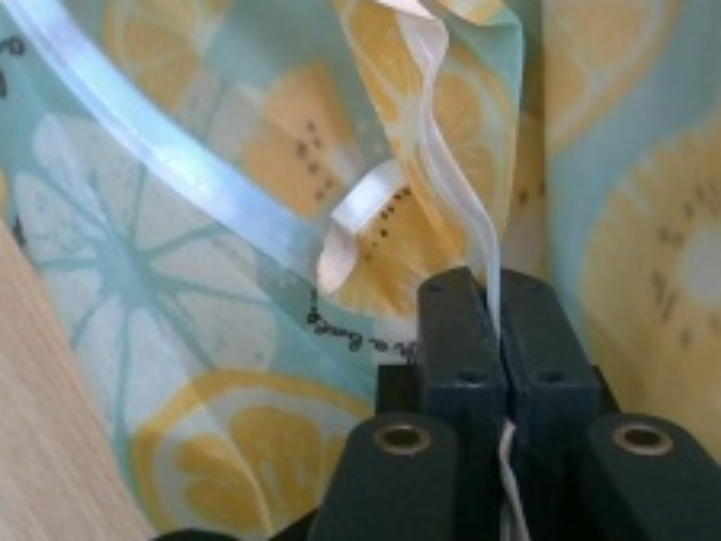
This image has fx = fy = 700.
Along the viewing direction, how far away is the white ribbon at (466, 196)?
10.9 cm
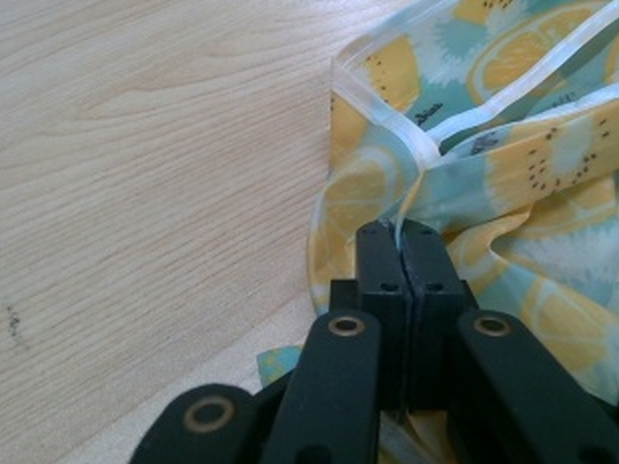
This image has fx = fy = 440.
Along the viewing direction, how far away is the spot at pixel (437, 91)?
14.2 cm
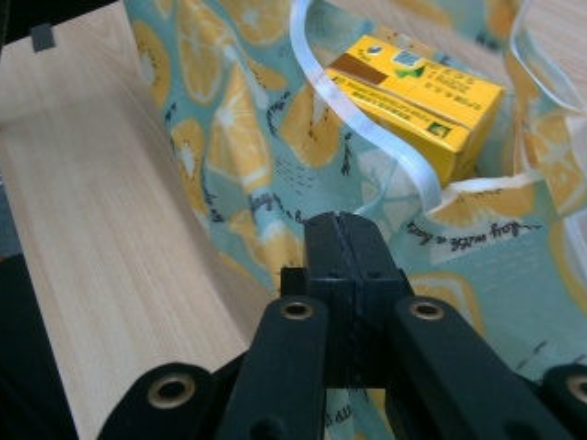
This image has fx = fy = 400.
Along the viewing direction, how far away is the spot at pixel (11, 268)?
33.8 cm
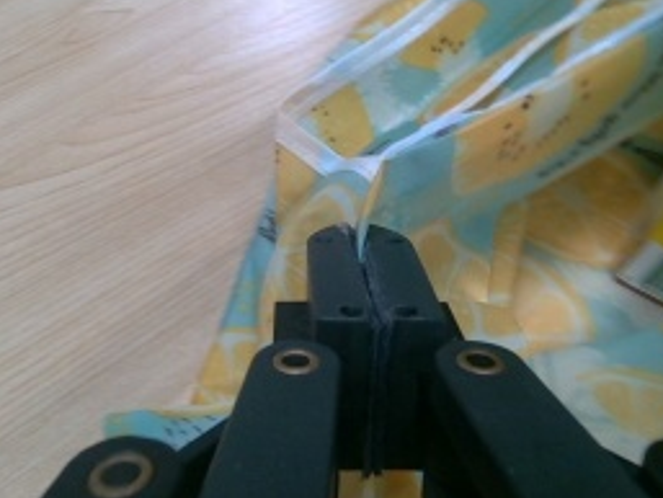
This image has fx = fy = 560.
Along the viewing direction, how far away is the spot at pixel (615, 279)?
16.2 cm
